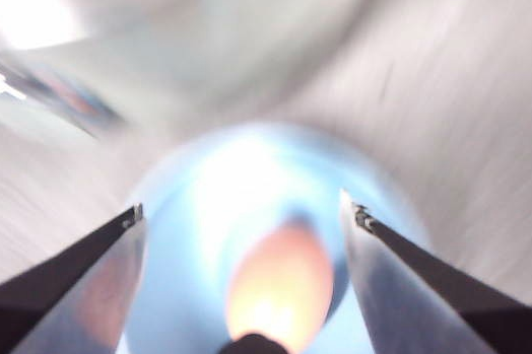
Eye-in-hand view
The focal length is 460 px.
[request] What advance is still needed to bring the fingertips level with the egg near <279, 286>?
Options: 1.1 inches | 2.1 inches | 7.8 inches | 4.0 inches
[reply] 1.1 inches
[request] Which side would I find the egg near <279, 286> on relative to my fingers, left or right?
Options: left | right
[reply] right
[request] Compute the up-down displacement of the egg near <279, 286> from the gripper's pointing axis in the gripper's frame.
Options: 1.9 inches down | 1.9 inches up
[reply] 1.9 inches down
